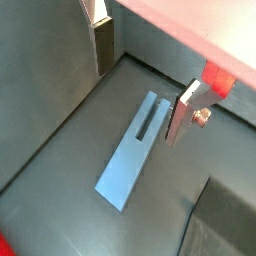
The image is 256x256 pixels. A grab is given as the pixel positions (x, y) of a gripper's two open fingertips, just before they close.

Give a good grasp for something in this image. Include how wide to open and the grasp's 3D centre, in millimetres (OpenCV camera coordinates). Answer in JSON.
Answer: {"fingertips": [[119, 133], [156, 158]], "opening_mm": 62, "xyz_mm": [18, 18, 232]}

